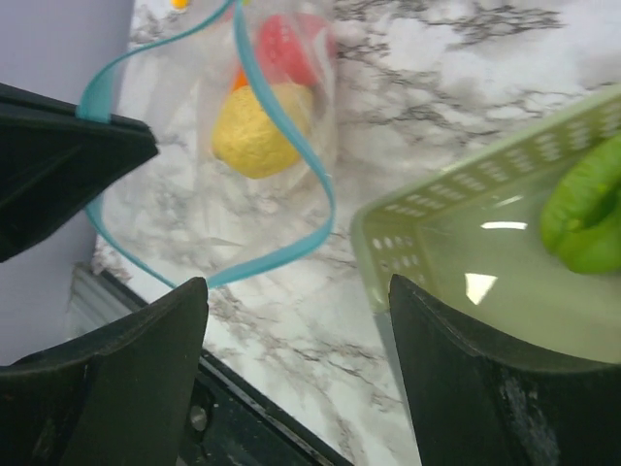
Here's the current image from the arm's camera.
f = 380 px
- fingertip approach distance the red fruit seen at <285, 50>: 8 in
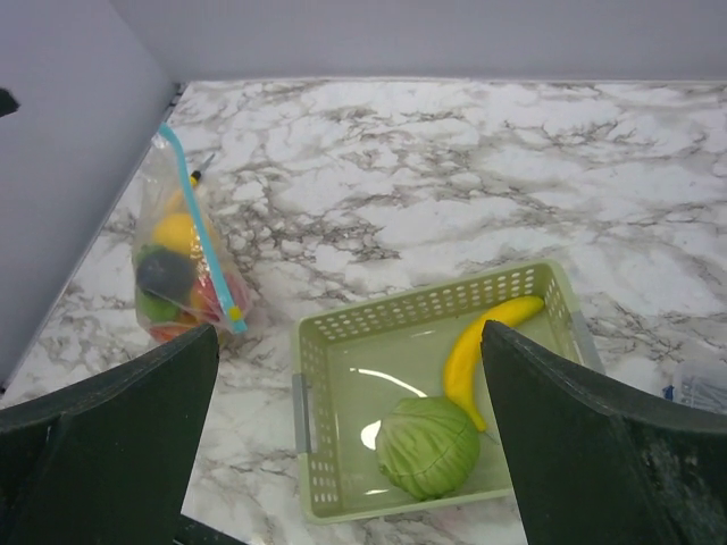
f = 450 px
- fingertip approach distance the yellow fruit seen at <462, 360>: 6 in
